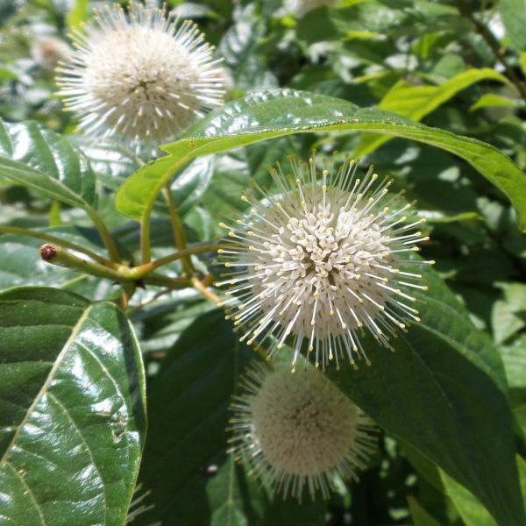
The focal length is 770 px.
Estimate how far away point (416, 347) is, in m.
0.130
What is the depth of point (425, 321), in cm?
13.1
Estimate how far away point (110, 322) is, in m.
0.129
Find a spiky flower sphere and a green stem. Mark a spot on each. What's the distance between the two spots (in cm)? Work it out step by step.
Spiky flower sphere: pixel (322, 262), depth ≈ 12.0 cm
Green stem: pixel (105, 271), depth ≈ 13.3 cm
Offset in the image plane ≈ 3.7 cm
Depth offset = 13.3 - 12.0 = 1.3 cm
Straight-line distance = √(offset in the image plane² + depth offset²) = √(3.7² + 1.3²) = 3.9 cm
